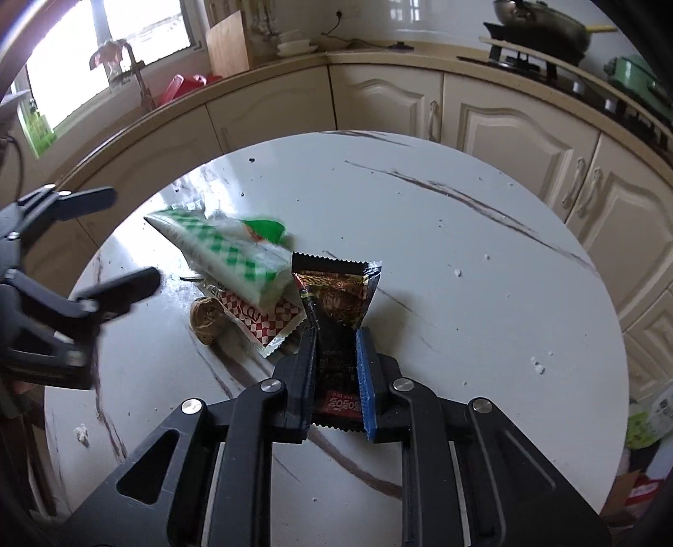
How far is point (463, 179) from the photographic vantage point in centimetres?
20.3

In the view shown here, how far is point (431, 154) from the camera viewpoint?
0.780 feet

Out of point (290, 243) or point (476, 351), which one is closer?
point (476, 351)

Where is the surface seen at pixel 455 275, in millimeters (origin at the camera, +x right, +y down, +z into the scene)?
(72, 2, 142)

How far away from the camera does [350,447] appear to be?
0.092 metres

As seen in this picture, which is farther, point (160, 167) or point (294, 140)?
point (160, 167)

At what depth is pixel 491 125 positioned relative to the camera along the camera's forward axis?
42.7 centimetres

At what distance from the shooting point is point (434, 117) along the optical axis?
520 millimetres

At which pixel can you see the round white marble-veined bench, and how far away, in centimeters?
(421, 236), 16.6 centimeters

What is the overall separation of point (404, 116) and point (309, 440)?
2.326 ft

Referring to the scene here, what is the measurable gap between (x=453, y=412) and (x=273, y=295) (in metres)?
0.096

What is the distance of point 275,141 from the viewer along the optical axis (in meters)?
0.314

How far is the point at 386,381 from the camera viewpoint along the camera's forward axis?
0.261ft

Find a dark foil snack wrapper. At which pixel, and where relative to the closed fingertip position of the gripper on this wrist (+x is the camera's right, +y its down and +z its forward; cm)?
(337, 290), offset (0.0, -2.8, -1.5)

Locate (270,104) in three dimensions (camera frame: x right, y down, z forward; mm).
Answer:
(-173, -454, 585)

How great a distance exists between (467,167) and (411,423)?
23.9 centimetres

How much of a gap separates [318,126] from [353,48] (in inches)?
18.47

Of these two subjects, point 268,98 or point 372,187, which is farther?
point 268,98

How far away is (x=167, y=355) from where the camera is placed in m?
0.130
